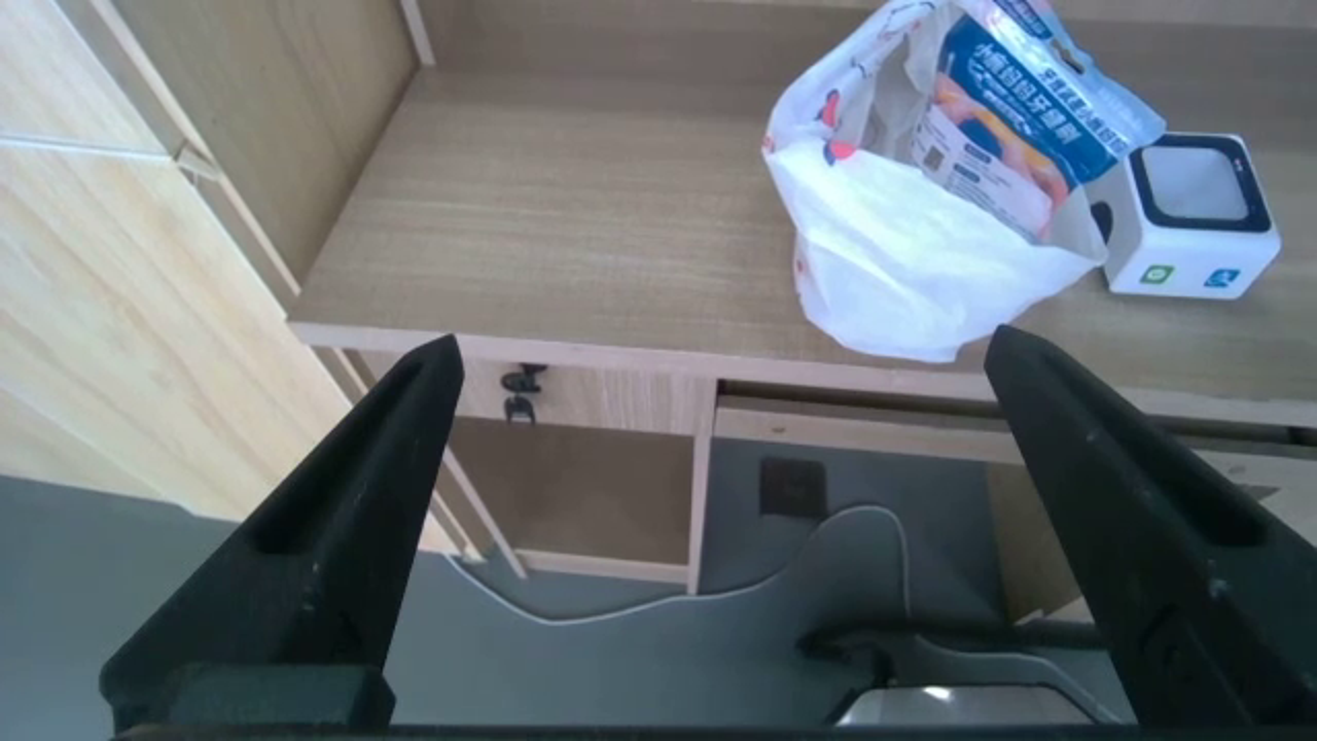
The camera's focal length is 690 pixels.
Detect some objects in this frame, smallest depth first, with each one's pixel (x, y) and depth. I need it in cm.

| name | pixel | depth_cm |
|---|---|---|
| blue snack packet | [1019, 118] | 41.7 |
| white plastic bag | [890, 262] | 41.9 |

